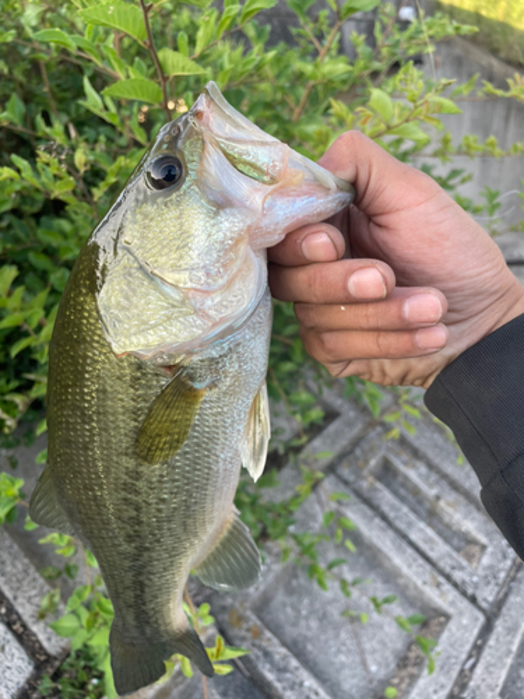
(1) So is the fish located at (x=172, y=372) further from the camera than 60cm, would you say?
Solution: no
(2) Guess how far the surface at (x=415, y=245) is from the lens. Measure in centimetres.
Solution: About 29.2cm.
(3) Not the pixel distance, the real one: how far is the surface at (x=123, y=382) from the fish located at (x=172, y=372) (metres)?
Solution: It's about 0.025m.
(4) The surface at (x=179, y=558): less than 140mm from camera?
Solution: no
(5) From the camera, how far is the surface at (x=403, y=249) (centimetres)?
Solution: Close to 29.6cm.
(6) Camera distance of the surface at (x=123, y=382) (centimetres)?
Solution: Estimated at 25.7cm.
